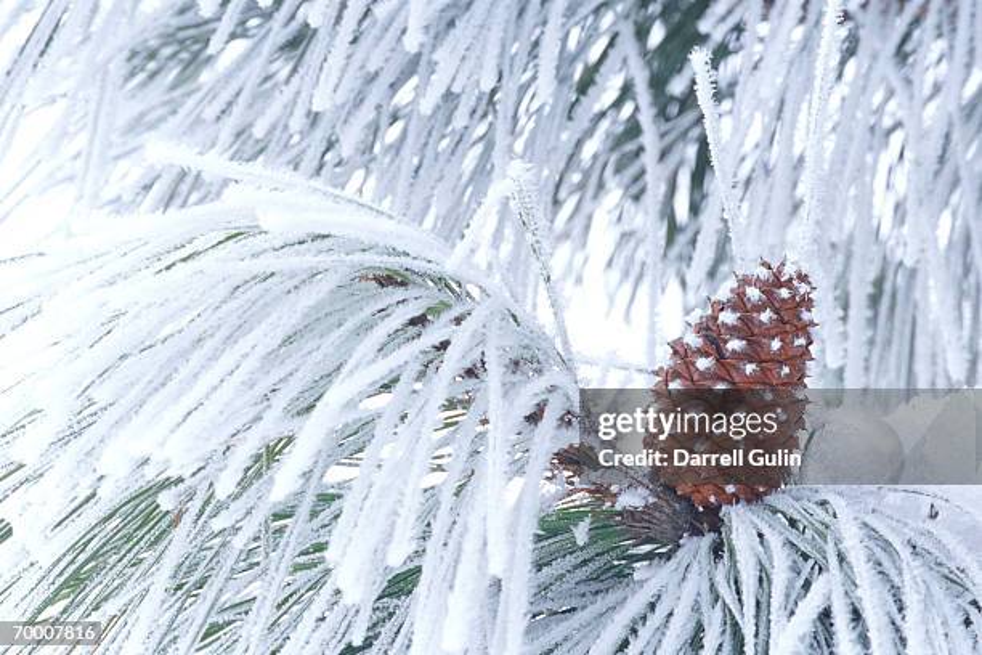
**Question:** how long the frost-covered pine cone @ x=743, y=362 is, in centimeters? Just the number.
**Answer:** 9.7

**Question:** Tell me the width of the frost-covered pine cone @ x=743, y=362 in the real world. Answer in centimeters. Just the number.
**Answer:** 5.4

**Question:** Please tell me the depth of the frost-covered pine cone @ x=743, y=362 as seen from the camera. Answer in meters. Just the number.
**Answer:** 0.822

